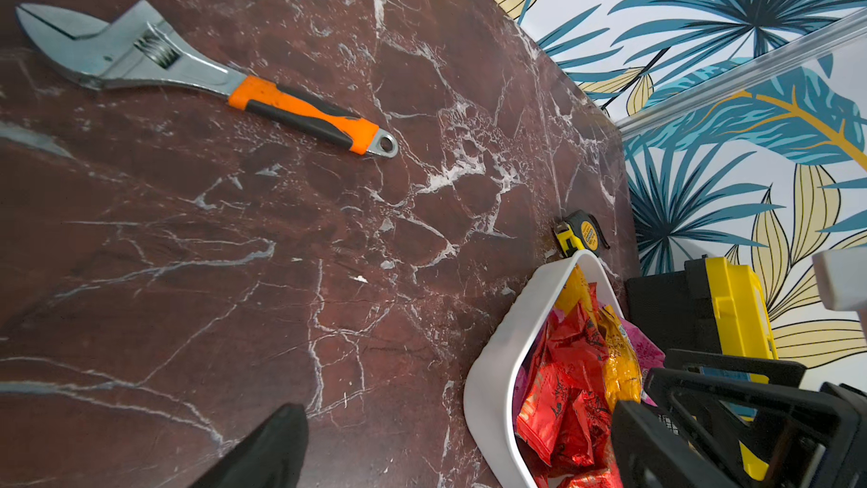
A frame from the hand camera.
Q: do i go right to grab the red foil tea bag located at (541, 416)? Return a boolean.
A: True
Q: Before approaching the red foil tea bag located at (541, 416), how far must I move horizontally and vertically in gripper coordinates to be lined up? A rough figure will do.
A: 7 cm right / 15 cm down
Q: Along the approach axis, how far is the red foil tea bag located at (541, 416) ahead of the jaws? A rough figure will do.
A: 11 cm
